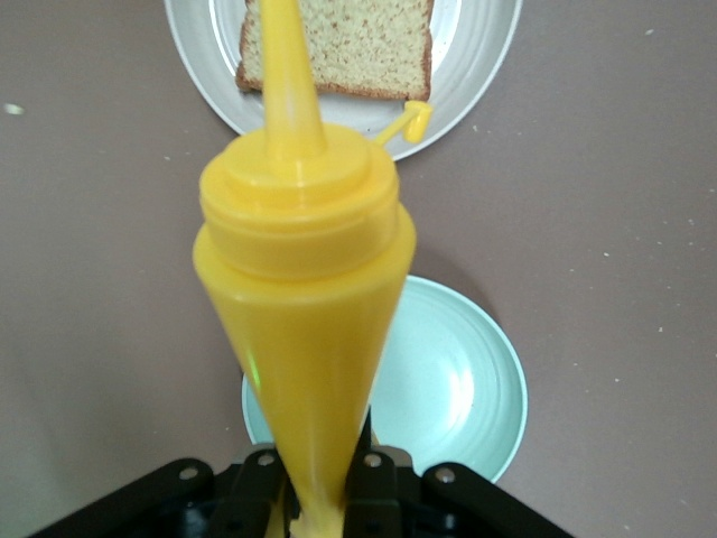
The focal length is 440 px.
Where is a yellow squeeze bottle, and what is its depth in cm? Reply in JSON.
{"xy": [305, 246], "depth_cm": 6.3}
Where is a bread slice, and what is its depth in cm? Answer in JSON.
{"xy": [370, 45], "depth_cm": 24.6}
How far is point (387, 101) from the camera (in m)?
0.265
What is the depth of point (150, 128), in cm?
28.9
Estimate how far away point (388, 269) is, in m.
0.072
